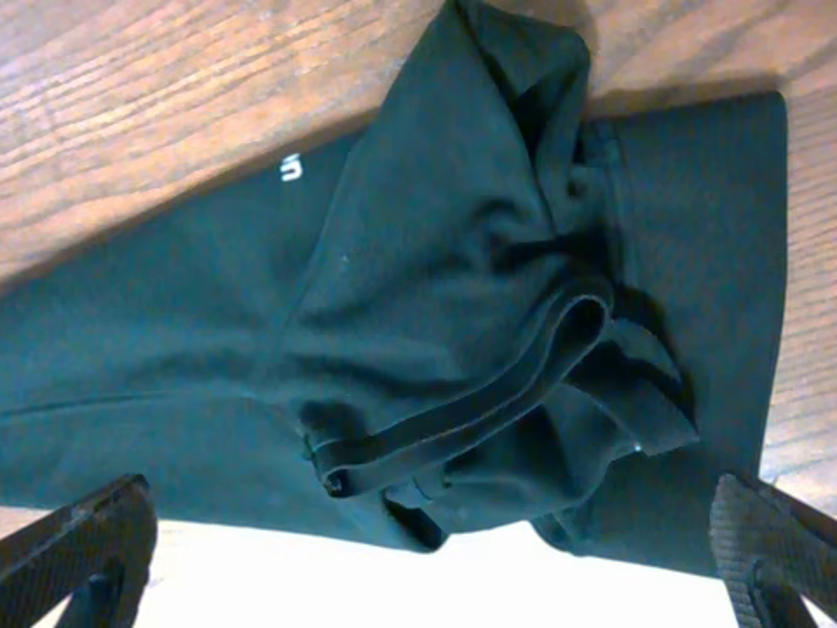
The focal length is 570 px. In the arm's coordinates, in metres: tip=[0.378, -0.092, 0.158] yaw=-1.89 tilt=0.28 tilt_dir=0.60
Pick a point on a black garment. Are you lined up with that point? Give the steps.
Black garment: at (424, 342)
Spot straight below the gripper: (512, 305)
Offset right in the image ≈ -0.037 m
Offset up in the image ≈ -0.020 m
Image right, in the arm's axes = (cos(yaw), sin(yaw)) = (cos(-1.89), sin(-1.89)) = (-0.314, -0.949)
Image up, in the arm's axes = (-sin(yaw), cos(yaw)) = (0.949, -0.314)
Move = offset right × image right + offset up × image up = -0.037 × (-0.314, -0.949) + (-0.020) × (0.949, -0.314) = (-0.007, 0.041) m
Target = tip + move = (0.378, -0.092) + (-0.007, 0.041) = (0.371, -0.051) m
Distance to move = √((-0.007)² + 0.041²) = 0.042 m
Lined up (within 0.02 m)? 0.042 ≥ 0.02, so no
